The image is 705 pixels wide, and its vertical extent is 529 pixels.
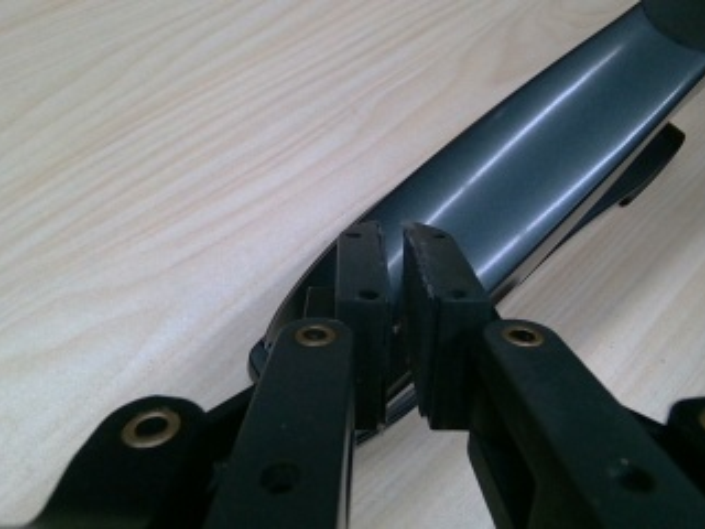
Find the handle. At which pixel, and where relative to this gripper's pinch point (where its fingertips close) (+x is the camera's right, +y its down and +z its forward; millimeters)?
(540,144), offset (46, -43, 33)

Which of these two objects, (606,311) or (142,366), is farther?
(606,311)

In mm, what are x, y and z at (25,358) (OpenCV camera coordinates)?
(-113, 32, 165)

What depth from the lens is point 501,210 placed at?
5.49 inches

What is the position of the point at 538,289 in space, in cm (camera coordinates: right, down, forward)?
(7.8, 1.1, 19.8)

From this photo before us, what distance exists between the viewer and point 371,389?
3.14 inches

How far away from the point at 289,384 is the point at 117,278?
0.14 m

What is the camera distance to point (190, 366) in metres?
0.17

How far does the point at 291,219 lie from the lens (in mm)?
201

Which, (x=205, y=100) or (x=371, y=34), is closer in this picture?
(x=205, y=100)

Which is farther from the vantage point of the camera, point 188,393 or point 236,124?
point 236,124

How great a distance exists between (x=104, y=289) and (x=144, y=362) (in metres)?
0.03

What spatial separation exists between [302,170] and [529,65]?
0.15 metres

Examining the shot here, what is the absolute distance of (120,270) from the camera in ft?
0.60

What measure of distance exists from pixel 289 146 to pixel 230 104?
0.04 m

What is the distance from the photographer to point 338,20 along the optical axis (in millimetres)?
262

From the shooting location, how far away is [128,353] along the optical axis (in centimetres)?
16.9

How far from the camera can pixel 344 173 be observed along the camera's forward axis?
21.5cm
